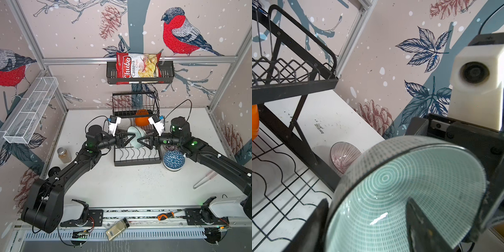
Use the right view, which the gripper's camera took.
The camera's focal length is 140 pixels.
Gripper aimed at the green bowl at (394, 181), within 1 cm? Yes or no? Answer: no
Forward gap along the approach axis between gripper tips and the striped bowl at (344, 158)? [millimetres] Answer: 297 mm from the fingertips.
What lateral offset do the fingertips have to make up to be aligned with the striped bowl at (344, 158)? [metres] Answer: Best guess: 0.066 m left.
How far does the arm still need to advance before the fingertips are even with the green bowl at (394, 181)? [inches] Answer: 0.8 in.
